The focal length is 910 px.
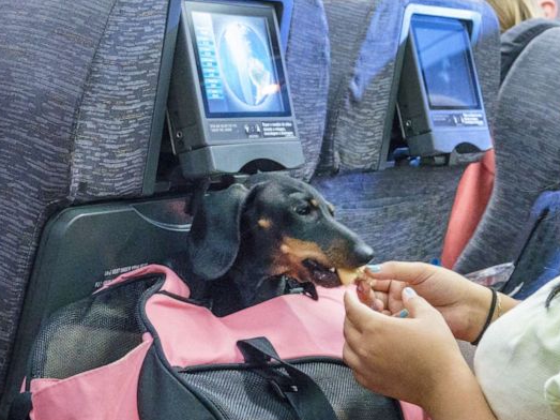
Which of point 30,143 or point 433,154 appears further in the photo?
point 433,154

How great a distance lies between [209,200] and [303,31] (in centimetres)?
42

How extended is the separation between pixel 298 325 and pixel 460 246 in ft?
4.47

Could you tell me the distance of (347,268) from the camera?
156 centimetres

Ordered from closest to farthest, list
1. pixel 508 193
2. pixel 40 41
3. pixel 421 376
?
1. pixel 421 376
2. pixel 40 41
3. pixel 508 193

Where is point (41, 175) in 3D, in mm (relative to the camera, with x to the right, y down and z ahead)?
(-349, -51, 1362)

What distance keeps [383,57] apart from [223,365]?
107cm

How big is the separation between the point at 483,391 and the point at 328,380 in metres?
0.30

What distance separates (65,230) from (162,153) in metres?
0.23

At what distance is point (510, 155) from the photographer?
96.6 inches

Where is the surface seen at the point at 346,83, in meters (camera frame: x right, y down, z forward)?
(0.15, -0.29, 2.07)

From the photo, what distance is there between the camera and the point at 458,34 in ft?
7.50

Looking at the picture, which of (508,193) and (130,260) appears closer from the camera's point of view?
(130,260)

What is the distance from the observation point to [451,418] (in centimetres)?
106

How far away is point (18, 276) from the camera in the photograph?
55.0 inches

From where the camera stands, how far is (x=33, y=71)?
4.45 ft

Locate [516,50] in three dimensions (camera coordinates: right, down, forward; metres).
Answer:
(0.68, -0.46, 2.58)

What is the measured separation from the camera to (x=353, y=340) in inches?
47.5

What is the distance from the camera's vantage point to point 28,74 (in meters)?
1.36

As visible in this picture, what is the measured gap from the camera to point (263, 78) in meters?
1.61

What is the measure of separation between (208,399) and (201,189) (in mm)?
472

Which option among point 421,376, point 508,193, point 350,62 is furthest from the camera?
point 508,193
